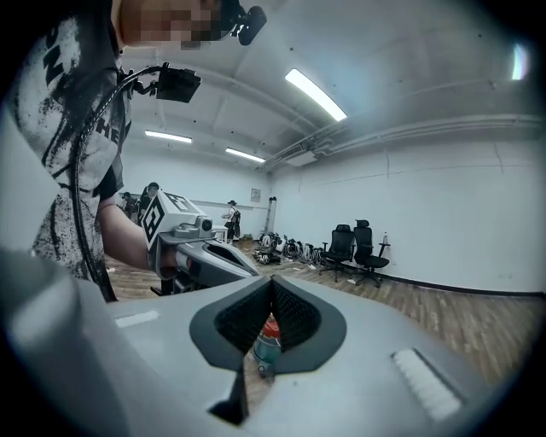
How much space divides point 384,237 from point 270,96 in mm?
3622

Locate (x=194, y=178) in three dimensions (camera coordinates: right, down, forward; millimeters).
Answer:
(-2714, -1241, 3999)

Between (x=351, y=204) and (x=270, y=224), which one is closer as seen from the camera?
(x=351, y=204)

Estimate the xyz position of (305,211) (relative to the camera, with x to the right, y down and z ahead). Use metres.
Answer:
(1.052, -0.109, 4.105)

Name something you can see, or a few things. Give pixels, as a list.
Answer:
- vacuum (264, 342)

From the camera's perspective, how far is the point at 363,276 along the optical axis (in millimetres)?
2122

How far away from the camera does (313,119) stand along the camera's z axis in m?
2.464

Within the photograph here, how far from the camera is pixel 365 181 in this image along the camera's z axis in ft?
8.658

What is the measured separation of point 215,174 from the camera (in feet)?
14.340

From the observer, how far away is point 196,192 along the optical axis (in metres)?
4.064

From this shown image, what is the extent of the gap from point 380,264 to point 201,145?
17.913ft

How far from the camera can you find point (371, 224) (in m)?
2.406

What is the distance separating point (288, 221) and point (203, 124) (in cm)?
407.1

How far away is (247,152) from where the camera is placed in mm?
3820

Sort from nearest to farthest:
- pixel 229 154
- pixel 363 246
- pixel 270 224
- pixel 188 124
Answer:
pixel 363 246
pixel 188 124
pixel 229 154
pixel 270 224

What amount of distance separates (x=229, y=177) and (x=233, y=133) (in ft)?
5.958

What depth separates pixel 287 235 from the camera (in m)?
4.643
